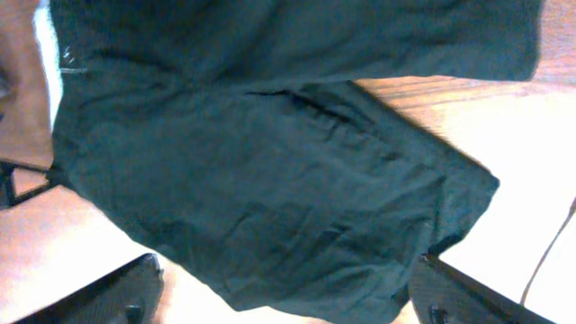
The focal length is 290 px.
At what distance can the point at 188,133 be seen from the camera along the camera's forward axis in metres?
0.332

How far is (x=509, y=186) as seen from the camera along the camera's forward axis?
0.834 ft

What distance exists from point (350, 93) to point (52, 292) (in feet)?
2.061

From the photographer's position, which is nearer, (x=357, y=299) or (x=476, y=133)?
(x=476, y=133)

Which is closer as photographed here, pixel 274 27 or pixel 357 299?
pixel 274 27

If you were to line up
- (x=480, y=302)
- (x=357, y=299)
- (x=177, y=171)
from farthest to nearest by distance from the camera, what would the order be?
(x=177, y=171) → (x=357, y=299) → (x=480, y=302)

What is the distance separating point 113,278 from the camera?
0.073m

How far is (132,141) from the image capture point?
0.352m

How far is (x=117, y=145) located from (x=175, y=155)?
78 millimetres

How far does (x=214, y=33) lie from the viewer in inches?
11.61

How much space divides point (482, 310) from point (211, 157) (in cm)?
30.3

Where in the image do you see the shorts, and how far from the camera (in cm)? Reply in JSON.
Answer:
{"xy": [269, 162], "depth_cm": 31.6}

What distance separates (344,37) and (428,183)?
0.156 m

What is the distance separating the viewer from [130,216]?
38.0cm

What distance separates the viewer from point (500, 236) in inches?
10.48

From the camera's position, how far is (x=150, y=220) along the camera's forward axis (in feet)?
1.235

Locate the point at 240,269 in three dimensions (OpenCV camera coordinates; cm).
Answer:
(-5.4, 13.2, 35.4)

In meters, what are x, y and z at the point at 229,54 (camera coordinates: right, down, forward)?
(-0.056, -0.108, 0.296)
